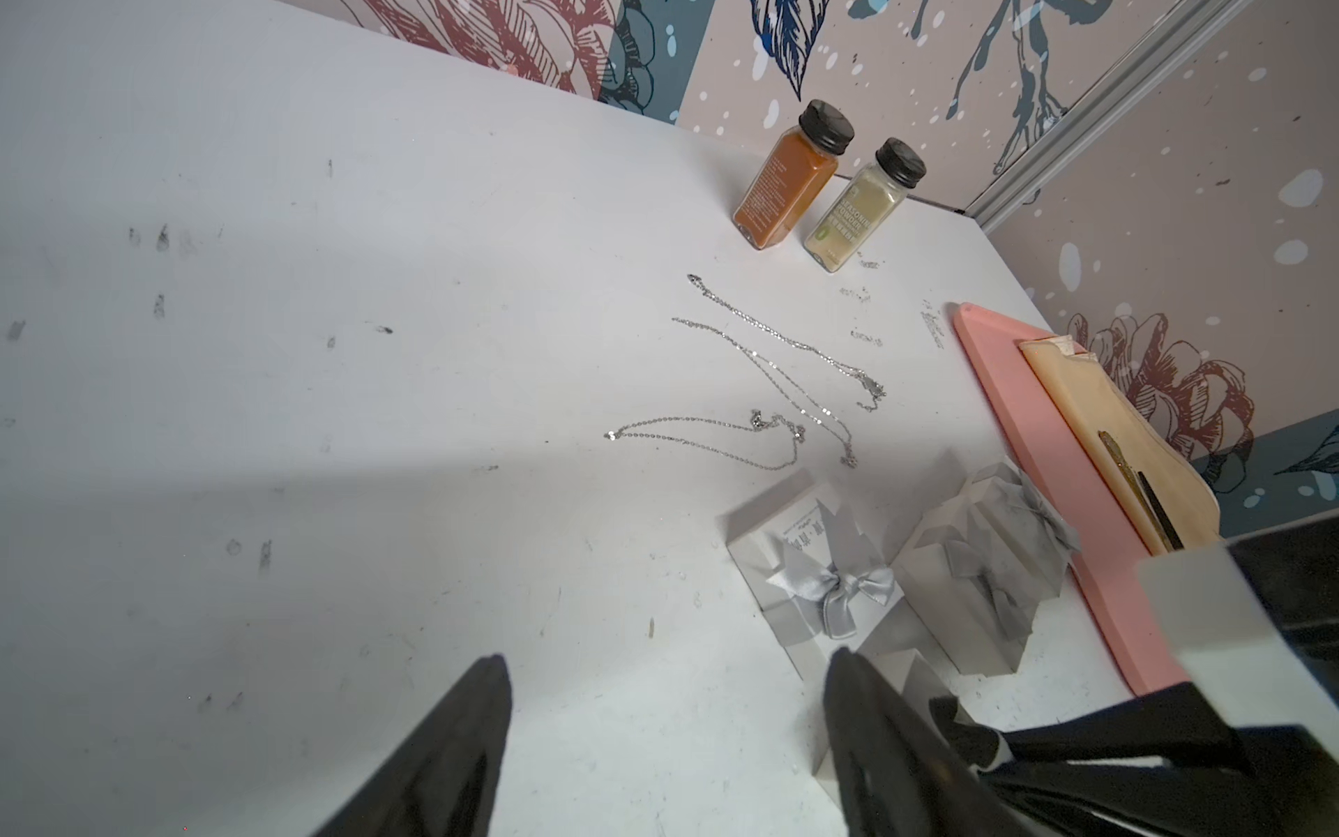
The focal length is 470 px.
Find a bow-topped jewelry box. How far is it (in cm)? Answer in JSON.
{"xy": [816, 570], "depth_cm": 24.4}
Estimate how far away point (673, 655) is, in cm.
22.3
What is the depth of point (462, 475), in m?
0.222
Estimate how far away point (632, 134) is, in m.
0.431
